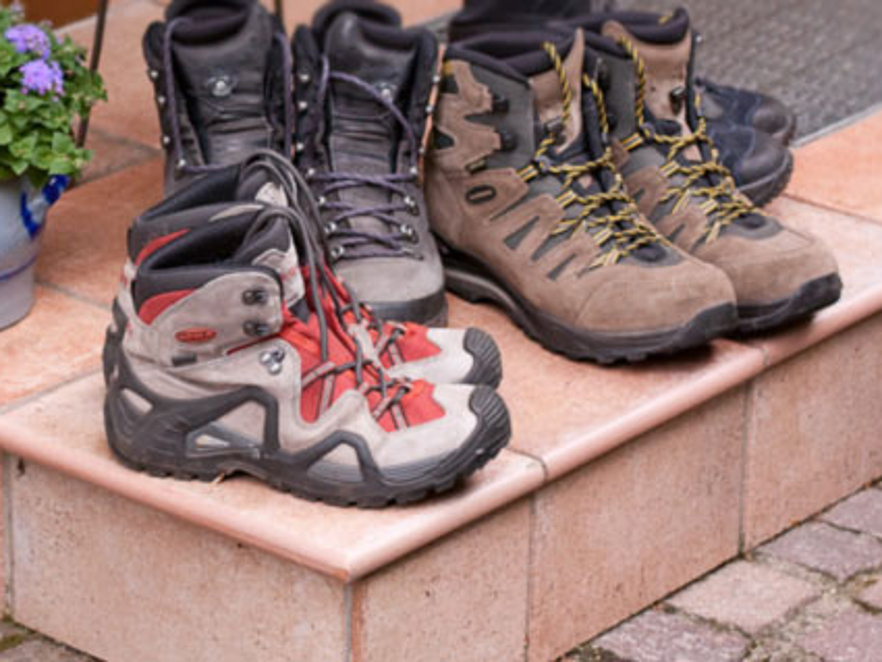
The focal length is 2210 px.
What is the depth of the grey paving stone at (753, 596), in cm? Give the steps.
Opposite edges: (669, 603), (819, 589)
Real size ≈ 21.3 cm
Size in the image = √((819 − 669)² + (603 − 589)²) = 151 px
Depth = focal length × real size ÷ size in the image = 2210 × 21.3 ÷ 151 = 311.7 cm
